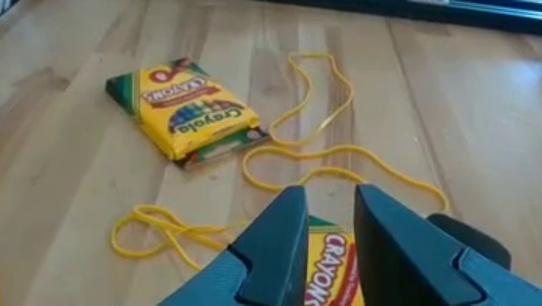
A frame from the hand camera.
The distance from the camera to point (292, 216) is 8.8 cm.
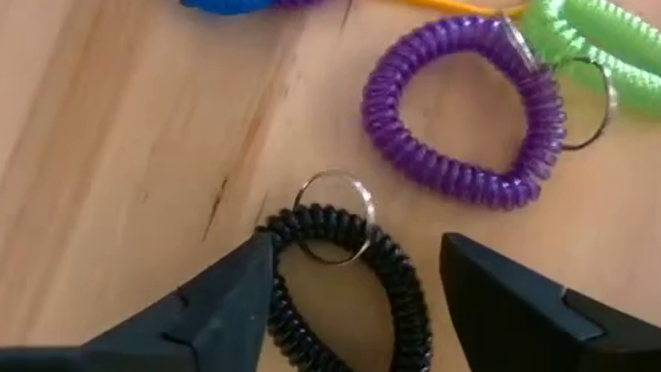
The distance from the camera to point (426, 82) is 12.7 cm.
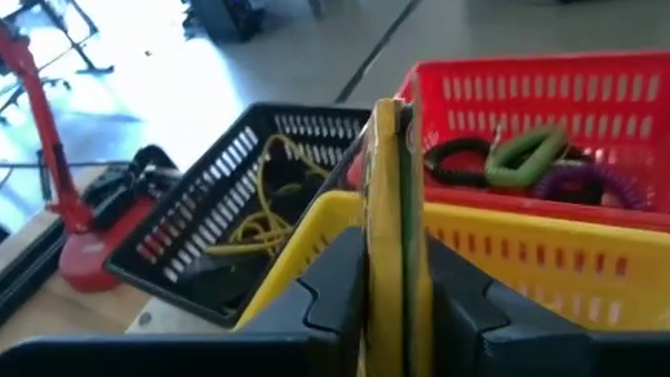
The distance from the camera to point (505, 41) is 215.8 cm.
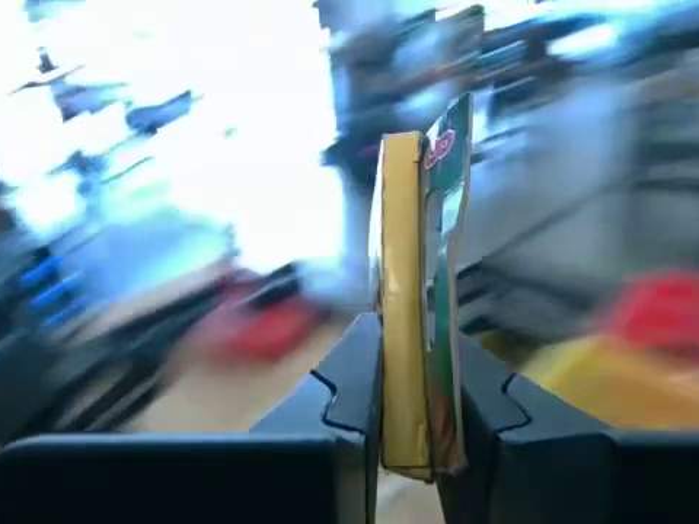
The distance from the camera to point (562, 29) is 225.6 cm.
